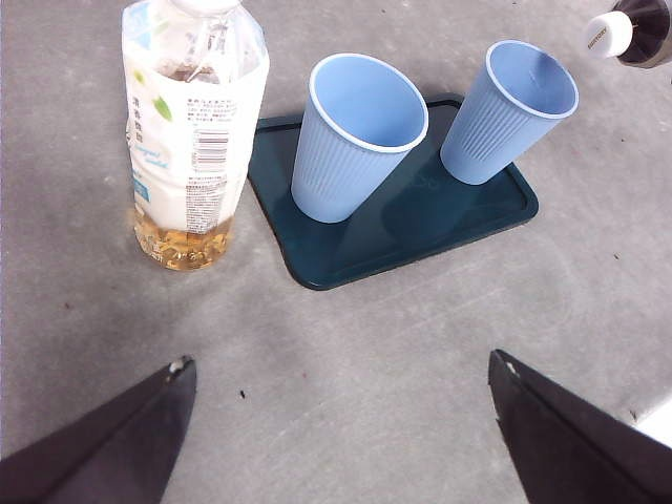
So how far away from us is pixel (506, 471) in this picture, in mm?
332
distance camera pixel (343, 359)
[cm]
33.4
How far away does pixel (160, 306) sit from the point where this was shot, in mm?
313
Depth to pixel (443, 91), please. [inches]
20.0
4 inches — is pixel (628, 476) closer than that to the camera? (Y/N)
Y
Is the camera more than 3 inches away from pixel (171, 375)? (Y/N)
Y
